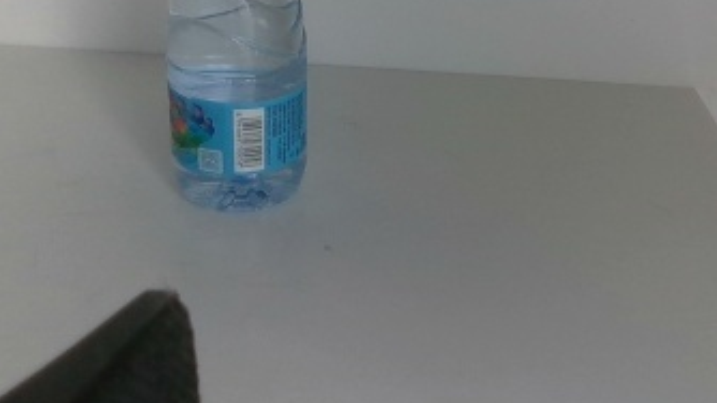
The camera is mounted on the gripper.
In the left-right direction, how far is the bottle located at (237,35) from the fingers?
A) left by 4.2 in B) right by 4.2 in

A) left by 4.2 in

The bottle located at (237,35): how far in front of the fingers, along the direction the hand points?
A) 23.6 in B) 13.4 in

B) 13.4 in

